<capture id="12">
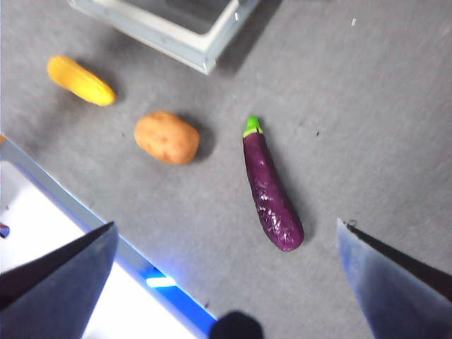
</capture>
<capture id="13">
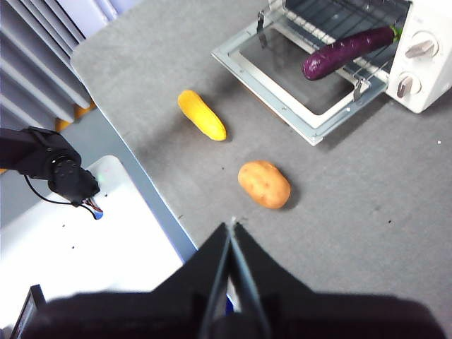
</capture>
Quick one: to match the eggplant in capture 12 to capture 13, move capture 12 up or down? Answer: up
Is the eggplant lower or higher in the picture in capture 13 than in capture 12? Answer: higher
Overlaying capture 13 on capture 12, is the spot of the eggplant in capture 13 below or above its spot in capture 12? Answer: above
